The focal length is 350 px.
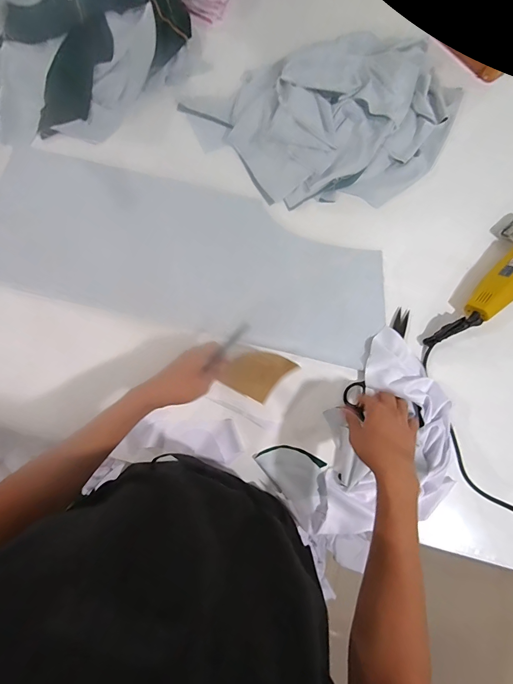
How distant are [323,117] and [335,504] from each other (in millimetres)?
696

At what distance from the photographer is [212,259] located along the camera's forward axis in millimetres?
683

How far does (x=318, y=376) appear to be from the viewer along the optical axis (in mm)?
607

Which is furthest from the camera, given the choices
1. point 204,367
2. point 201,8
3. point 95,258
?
point 201,8

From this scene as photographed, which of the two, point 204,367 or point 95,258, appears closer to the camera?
point 204,367

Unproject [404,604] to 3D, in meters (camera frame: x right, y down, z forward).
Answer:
(0.156, 0.275, 0.363)

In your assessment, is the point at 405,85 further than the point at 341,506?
Yes

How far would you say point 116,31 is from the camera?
2.178 feet

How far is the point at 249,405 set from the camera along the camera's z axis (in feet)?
1.974

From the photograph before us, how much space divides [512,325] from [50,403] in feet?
2.784

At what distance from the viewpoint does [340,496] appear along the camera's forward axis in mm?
559

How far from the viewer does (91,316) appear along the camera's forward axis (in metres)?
0.641

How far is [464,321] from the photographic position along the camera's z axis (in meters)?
0.606

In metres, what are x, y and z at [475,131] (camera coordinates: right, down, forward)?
(0.475, -0.458, 0.753)

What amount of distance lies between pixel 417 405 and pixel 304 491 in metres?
0.234

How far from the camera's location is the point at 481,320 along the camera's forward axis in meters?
0.616

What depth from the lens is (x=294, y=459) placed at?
22.71 inches

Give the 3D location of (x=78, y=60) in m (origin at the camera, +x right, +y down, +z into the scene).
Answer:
(-0.339, -0.535, 0.658)

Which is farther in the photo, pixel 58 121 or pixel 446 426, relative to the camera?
pixel 58 121

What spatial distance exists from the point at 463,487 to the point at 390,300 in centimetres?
34.3

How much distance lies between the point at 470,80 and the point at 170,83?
66.6cm

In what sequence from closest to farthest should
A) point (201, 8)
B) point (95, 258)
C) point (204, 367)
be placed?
point (204, 367) < point (95, 258) < point (201, 8)

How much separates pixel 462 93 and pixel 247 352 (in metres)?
0.776
